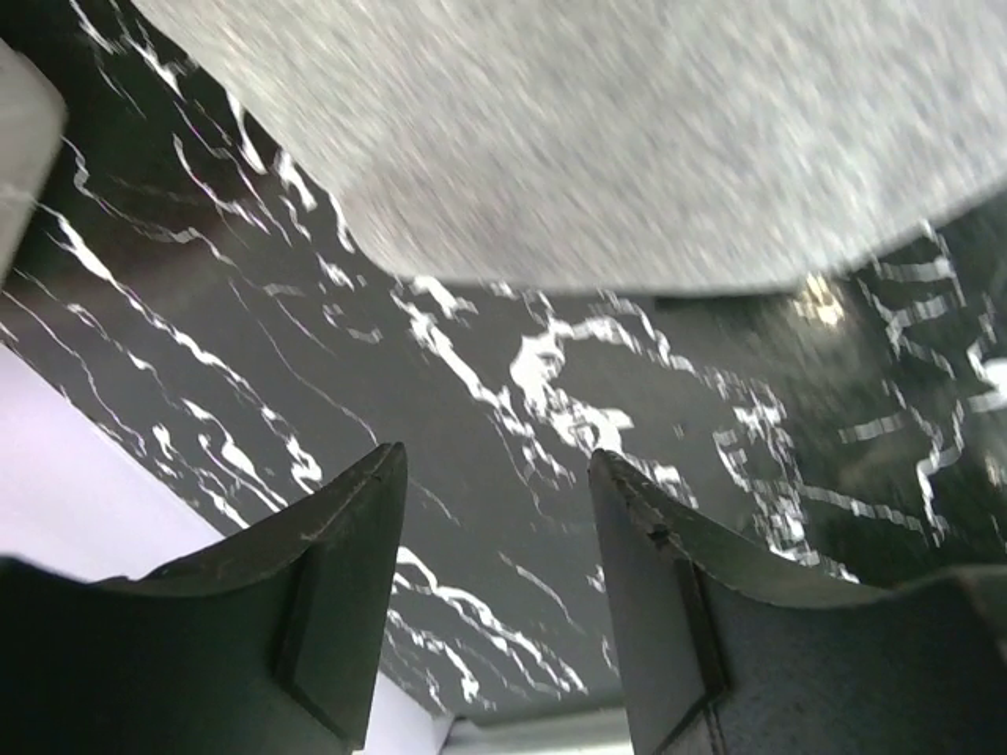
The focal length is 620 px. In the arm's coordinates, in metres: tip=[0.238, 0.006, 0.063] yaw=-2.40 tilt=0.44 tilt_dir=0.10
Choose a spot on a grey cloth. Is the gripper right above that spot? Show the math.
Grey cloth: pixel (652, 145)
Spot straight below the gripper: (563, 351)
Offset right in the picture ≈ 0.018 m
Offset up in the picture ≈ 0.065 m
Picture right, in the arm's axes = (cos(yaw), sin(yaw)) = (cos(-2.40), sin(-2.40)) = (-0.737, -0.675)
Picture up, in the arm's axes = (-sin(yaw), cos(yaw)) = (0.675, -0.737)
Move = offset right * picture right + offset up * picture up = 0.018 * (-0.737, -0.675) + 0.065 * (0.675, -0.737) = (0.031, -0.060) m
Target = tip + move = (0.238, 0.006) + (0.031, -0.060) = (0.269, -0.054) m
Length of the move = sqrt(0.031^2 + (-0.060)^2) = 0.068 m
Lined up (within 0.02 m)? 0.068 >= 0.02, so no
